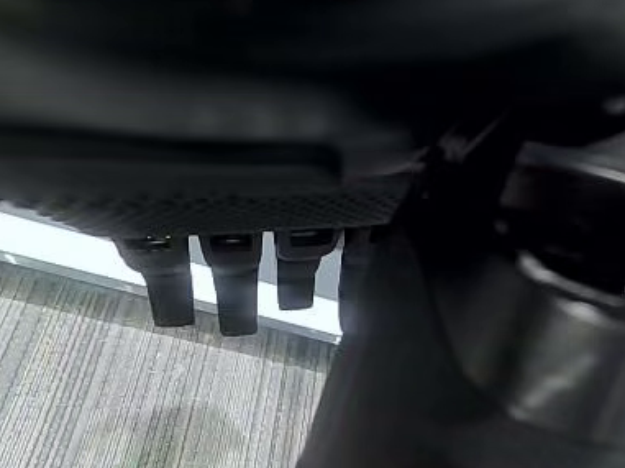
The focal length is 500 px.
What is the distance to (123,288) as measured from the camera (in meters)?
0.557

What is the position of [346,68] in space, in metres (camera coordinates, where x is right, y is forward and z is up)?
(0.004, 0.055, 0.018)

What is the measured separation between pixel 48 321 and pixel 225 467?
250mm

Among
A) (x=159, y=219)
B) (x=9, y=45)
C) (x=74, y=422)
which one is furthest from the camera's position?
(x=74, y=422)

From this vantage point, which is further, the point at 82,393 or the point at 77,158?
the point at 82,393

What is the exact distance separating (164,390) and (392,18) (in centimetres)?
54.2

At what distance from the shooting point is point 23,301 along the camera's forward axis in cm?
51.7

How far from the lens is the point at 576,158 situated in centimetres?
5.4

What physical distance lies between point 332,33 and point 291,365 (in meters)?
0.571

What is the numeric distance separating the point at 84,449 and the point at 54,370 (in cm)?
8.8

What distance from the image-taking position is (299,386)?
58.5 cm

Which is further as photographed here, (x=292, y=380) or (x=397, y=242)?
(x=292, y=380)

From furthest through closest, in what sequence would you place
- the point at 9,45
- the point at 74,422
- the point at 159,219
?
1. the point at 74,422
2. the point at 159,219
3. the point at 9,45

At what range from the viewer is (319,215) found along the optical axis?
0.266ft

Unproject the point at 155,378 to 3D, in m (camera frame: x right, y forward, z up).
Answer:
(-0.175, 0.530, -0.160)

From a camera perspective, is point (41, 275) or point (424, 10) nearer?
point (424, 10)

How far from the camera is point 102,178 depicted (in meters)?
0.063

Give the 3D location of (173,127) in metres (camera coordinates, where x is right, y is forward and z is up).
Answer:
(-0.016, 0.058, 0.012)

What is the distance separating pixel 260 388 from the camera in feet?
1.859

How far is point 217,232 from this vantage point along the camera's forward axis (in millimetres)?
92

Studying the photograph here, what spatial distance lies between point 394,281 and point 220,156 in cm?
2.8

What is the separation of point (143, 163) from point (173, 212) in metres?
0.017

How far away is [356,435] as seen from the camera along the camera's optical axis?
0.066 m
